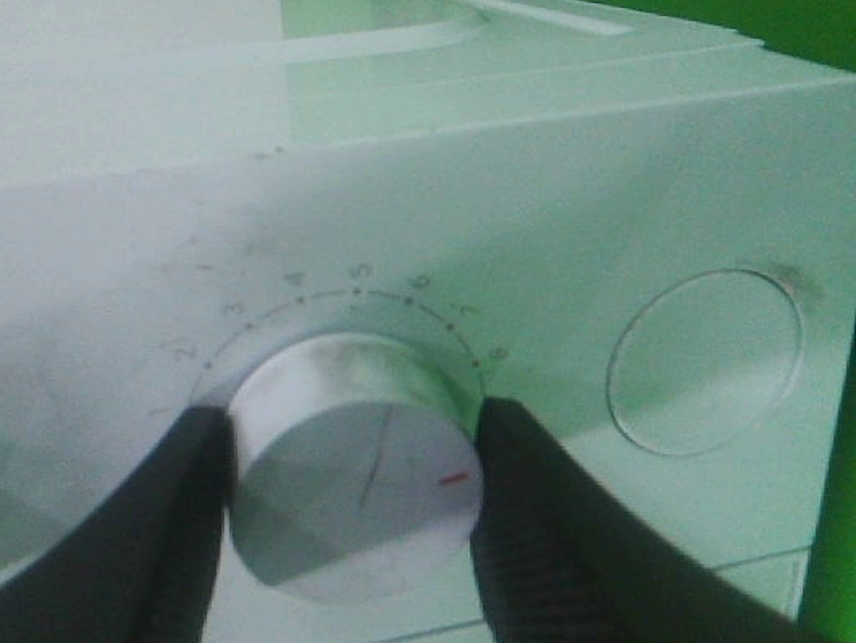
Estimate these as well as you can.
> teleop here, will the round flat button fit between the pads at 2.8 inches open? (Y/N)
Y
